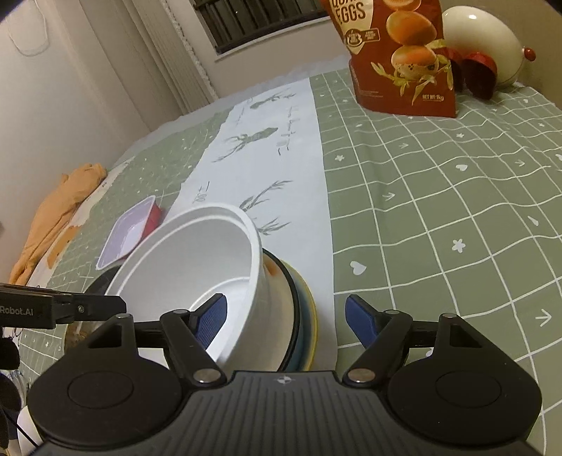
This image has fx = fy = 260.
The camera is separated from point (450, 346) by 6.2 cm.
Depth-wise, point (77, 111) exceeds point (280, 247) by 84.1 cm.
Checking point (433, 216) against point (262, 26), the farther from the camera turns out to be point (262, 26).
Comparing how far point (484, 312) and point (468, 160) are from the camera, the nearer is point (484, 312).
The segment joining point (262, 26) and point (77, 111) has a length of 151.9 cm.
